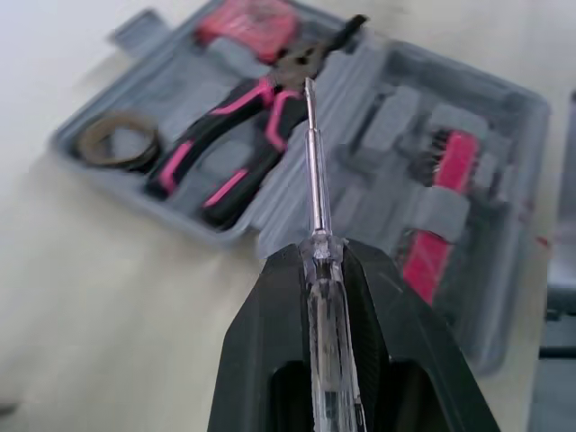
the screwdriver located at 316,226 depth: 103 mm
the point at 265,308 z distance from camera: 68 mm
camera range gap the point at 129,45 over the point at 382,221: 44 mm
